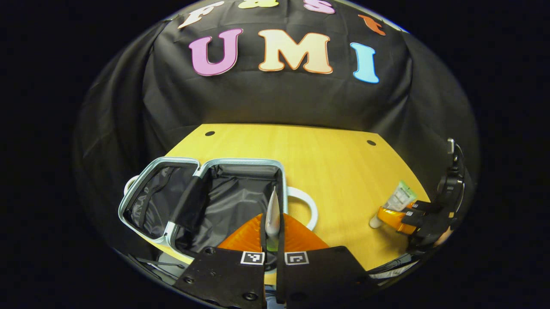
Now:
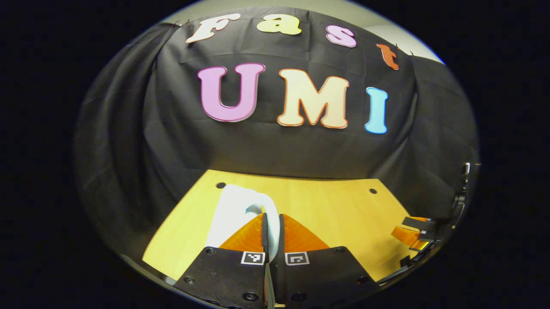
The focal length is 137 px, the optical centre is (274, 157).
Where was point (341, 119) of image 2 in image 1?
[324, 66]
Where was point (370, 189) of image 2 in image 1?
[368, 141]
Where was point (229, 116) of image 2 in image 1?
[215, 70]
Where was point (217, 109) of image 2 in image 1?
[205, 66]
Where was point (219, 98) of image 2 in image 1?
[207, 58]
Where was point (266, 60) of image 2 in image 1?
[246, 27]
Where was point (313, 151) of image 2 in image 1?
[300, 96]
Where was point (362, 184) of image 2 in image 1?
[359, 135]
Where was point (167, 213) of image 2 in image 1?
hidden
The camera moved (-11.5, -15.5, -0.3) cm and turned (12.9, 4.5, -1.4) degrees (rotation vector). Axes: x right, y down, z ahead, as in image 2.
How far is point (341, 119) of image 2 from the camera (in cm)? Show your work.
Same point in image 1: (324, 66)
Lens distortion: too large to triangulate
Depth by eye ≈ 58.8 cm
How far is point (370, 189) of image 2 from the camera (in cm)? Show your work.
Same point in image 1: (368, 141)
Lens distortion: too large to triangulate
Depth by eye ≈ 63.3 cm
